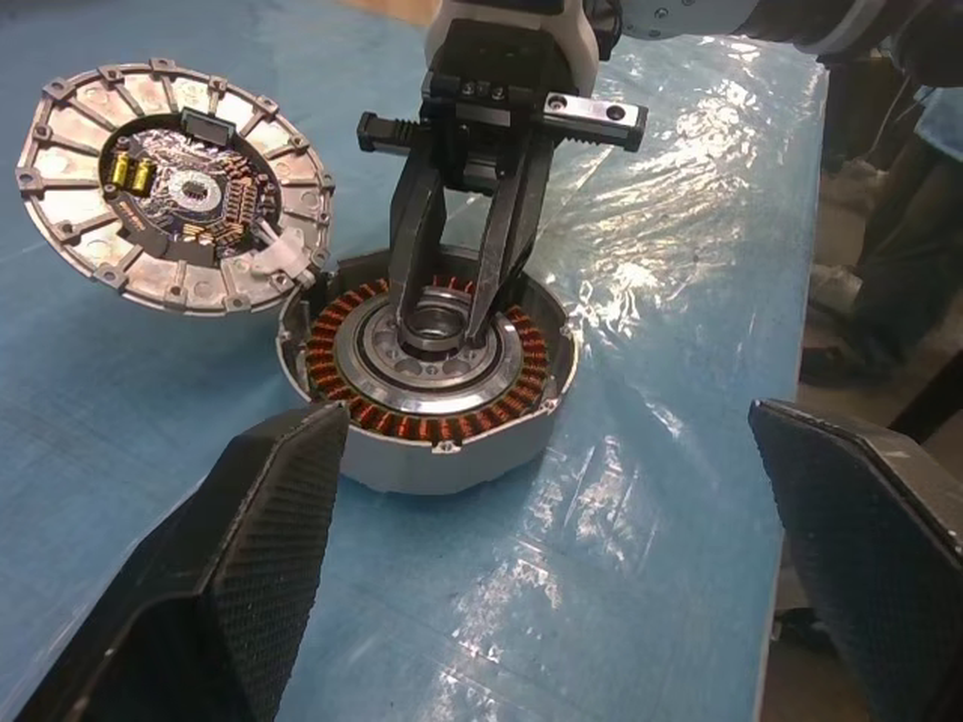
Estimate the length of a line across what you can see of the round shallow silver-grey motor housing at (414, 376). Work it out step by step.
Actual span ≈ 8.9 cm
Endpoints: (279, 354), (559, 400)
Apparent span = √((559 - 279)² + (400 - 354)²) = 284 px
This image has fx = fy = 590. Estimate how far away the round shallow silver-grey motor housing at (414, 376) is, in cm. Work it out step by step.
Depth = focal length × actual span / apparent span = 590 × 8.9 / 284 = 18.5 cm
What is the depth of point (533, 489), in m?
0.20
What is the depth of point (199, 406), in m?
0.21
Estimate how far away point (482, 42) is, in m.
0.20
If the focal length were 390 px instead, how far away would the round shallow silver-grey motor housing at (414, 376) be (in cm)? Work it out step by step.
Depth = focal length × actual span / apparent span = 390 × 8.9 / 284 = 12.2 cm
